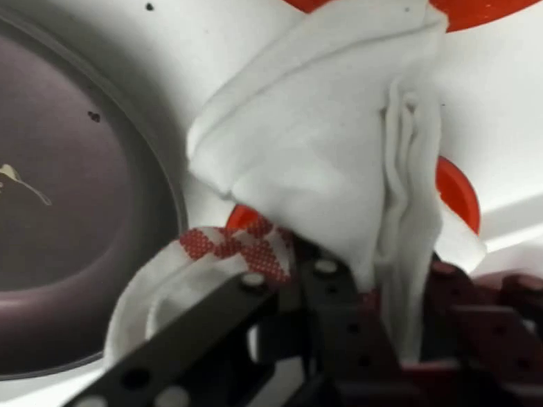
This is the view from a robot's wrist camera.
### What distance is the point at (170, 214) from the camera at?
12.7 inches.

### depth from camera for the towel at pixel (313, 141)
5.5 inches.

### depth from camera for the point at (237, 292)
4.6 inches.

### Estimate the real-world distance between the point at (108, 390) and the point at (254, 305).
1.4 inches.

### Determine whether the point at (254, 305) is positioned farther from the camera than the point at (108, 390). (Y/N)
Y.

### Work out which of the point at (287, 226) and the point at (359, 313) is closer to the camera.
The point at (359, 313).

### the camera and the point at (472, 286) more than 2 inches apart? (Y/N)
Y.

